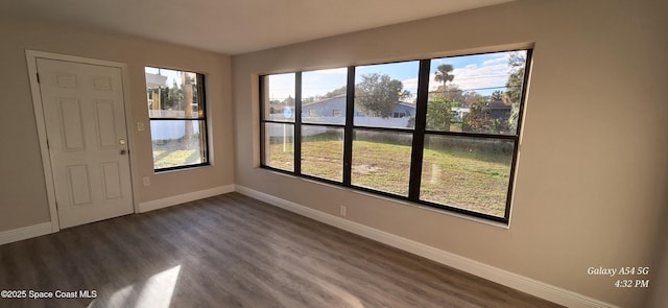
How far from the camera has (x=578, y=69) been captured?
1.83m

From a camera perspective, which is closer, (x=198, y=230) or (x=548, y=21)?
(x=548, y=21)

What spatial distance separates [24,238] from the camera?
2.77 m

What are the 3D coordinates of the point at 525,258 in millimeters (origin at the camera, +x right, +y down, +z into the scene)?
(1629, 887, 2146)

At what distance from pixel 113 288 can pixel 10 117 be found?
2.20 meters

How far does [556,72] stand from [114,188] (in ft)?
16.3

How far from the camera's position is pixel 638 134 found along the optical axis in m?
1.70

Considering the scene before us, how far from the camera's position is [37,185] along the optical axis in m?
2.83

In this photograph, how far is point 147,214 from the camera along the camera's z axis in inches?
139

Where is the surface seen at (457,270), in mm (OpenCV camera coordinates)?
(1188, 1122, 2424)

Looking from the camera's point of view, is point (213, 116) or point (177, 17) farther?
point (213, 116)

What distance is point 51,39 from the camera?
2.76 meters

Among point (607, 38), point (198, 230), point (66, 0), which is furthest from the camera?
point (198, 230)

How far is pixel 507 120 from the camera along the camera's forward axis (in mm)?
2223

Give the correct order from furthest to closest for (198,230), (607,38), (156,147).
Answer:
(156,147) > (198,230) > (607,38)

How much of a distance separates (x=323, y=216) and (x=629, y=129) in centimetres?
294

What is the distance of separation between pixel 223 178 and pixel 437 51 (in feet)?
12.8

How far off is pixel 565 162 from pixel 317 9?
7.75ft

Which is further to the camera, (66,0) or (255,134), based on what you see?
(255,134)

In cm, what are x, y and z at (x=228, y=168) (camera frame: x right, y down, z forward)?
(-191, 26, 456)

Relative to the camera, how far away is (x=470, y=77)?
93.0 inches

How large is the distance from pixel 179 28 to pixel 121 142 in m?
1.74

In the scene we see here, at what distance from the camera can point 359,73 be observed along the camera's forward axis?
9.97 feet
